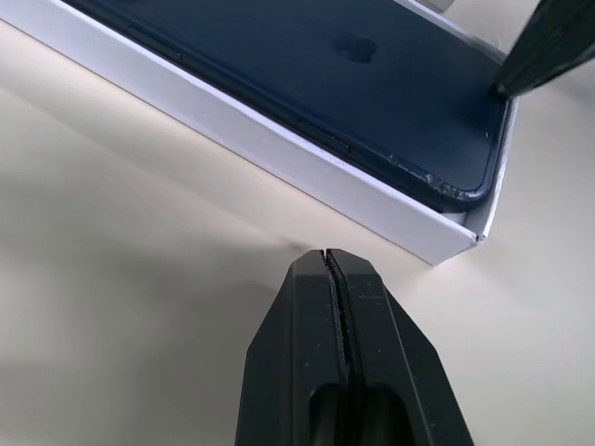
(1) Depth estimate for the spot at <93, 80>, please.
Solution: 12.4 centimeters
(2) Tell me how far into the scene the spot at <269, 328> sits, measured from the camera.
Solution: 6.9 centimeters
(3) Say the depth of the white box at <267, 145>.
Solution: 11.4 centimeters
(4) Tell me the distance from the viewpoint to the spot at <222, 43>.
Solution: 11.0 centimeters
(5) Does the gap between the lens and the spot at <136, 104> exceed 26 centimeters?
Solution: no
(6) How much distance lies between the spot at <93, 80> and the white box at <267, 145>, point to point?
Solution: 6.1 centimeters
